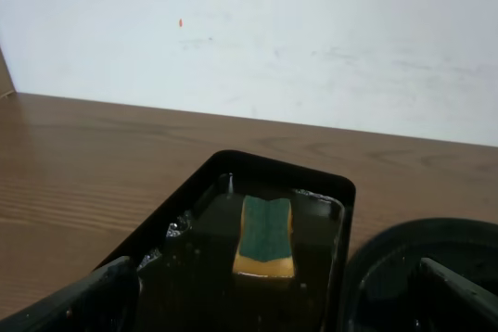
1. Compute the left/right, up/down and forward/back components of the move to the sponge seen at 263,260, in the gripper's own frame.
0.4 in left, 4.8 in down, 5.3 in forward.
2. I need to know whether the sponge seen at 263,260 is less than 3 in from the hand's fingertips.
Nope.
